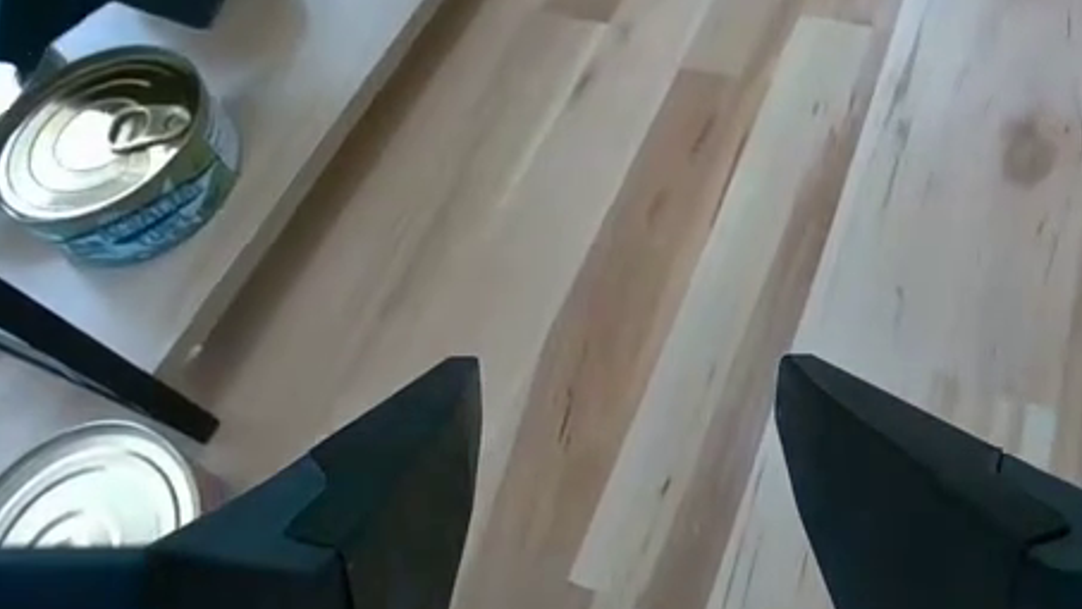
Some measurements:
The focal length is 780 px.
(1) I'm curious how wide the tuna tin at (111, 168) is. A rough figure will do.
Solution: approximately 0.08m
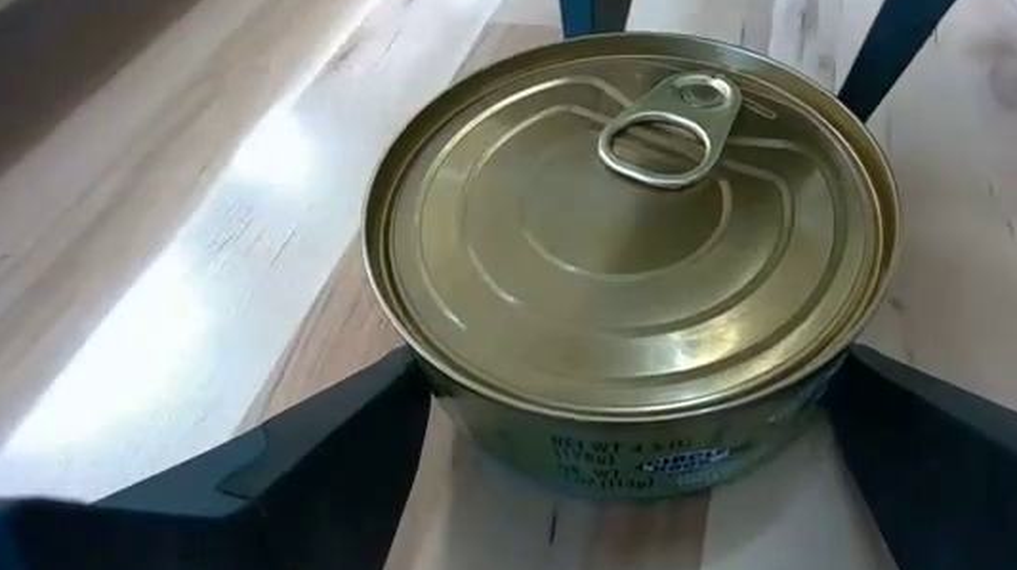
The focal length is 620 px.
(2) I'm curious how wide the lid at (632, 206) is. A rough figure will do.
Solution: approximately 0.08m
